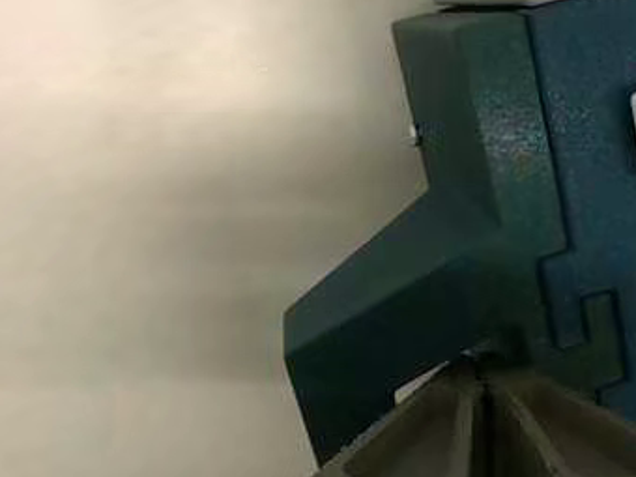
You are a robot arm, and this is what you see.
camera to the point at x=180, y=148 distance pls
Measure in centimetres.
about 20.1cm
Tell me how far into the scene the point at x=633, y=427 sits, measured from the camera. Measure in centimetres.
about 9.6cm
i need the depth for the point at x=259, y=292
Measure in centimetres.
about 21.2cm
Work out how far the point at x=464, y=414 is from the camera's viewpoint. Measure in centimetres.
about 10.8cm
Of the two, the point at x=210, y=146 and the point at x=453, y=202, which one is farther back?
the point at x=210, y=146
